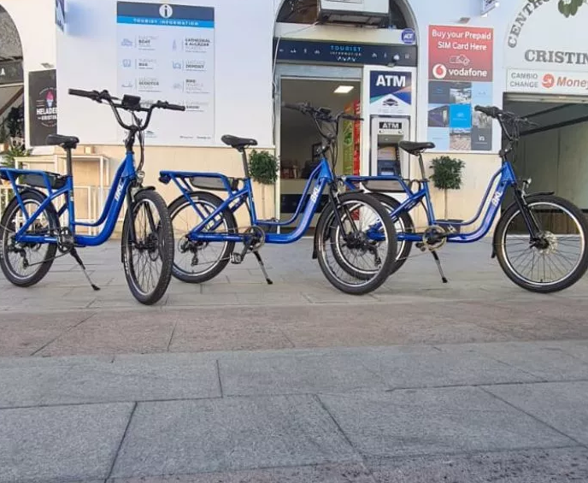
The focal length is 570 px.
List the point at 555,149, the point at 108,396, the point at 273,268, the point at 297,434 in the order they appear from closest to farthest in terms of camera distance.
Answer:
1. the point at 297,434
2. the point at 108,396
3. the point at 273,268
4. the point at 555,149

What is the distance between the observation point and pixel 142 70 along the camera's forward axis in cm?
986

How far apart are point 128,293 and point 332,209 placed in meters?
2.03

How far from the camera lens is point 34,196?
5.40m

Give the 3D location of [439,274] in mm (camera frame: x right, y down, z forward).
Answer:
(1667, 381, 6494)

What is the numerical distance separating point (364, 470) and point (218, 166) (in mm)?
8654

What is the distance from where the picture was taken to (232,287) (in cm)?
559

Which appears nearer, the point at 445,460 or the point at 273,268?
the point at 445,460

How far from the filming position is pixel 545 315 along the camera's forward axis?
439 centimetres

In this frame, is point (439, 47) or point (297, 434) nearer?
point (297, 434)

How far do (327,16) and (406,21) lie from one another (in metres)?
1.71

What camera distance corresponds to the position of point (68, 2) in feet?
31.5

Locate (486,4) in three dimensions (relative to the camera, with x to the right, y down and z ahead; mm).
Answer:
(3494, -4292, 10282)

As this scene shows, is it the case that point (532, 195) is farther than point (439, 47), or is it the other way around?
point (439, 47)

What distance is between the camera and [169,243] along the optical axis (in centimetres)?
429

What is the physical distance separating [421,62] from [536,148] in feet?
24.7

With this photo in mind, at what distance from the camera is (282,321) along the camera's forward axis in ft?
13.5

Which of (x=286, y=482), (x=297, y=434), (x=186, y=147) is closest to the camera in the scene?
(x=286, y=482)

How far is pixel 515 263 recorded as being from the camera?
5.50m

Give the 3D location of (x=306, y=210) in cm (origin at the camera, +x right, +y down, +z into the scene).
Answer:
(12, -29, 532)

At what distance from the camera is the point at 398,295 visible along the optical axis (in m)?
5.21

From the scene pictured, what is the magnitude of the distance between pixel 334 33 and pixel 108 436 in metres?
9.47

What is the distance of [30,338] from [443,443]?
8.85 ft
